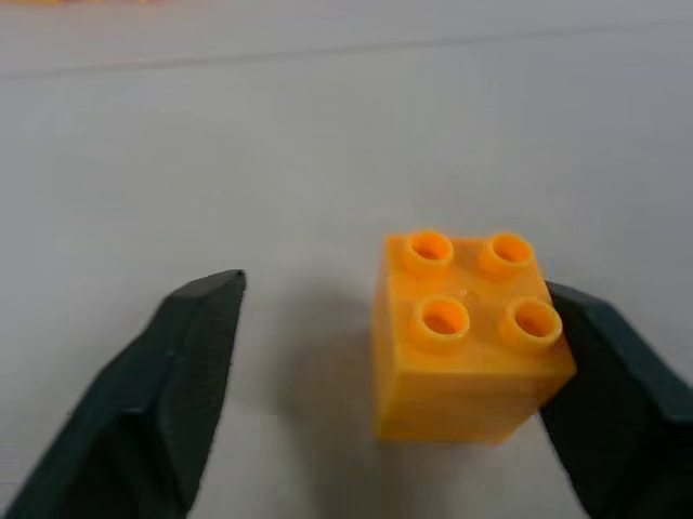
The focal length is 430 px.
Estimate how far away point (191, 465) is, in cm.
6.6
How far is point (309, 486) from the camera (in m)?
0.089
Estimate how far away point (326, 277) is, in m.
0.122
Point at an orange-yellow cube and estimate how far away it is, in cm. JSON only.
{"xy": [468, 333], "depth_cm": 7.8}
